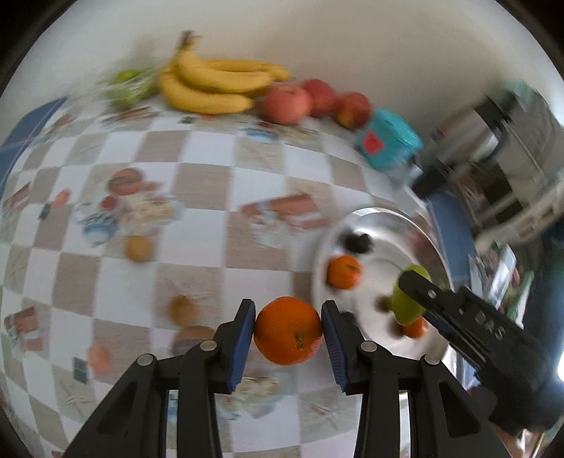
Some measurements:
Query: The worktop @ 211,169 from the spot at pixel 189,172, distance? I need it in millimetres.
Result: 27 mm
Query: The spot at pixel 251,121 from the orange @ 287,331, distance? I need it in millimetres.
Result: 307 mm
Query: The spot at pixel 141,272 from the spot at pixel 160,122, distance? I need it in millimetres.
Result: 223 mm
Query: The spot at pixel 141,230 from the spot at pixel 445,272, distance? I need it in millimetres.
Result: 397 mm
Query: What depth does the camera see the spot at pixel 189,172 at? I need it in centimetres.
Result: 22 cm
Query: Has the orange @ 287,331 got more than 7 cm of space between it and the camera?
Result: Yes
